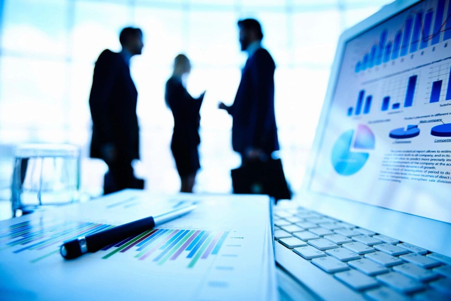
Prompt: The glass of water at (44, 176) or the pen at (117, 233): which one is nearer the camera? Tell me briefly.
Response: Going with the pen.

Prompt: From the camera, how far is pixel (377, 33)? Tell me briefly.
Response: Close to 337 mm.

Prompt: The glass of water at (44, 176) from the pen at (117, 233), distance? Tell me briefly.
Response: Around 187 mm, point to point.

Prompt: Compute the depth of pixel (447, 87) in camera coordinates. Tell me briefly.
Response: Around 245 mm.

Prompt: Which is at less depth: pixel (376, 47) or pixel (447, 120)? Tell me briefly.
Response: That would be pixel (447, 120).

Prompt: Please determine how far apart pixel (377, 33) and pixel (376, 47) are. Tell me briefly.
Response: Somewhere around 19 mm.

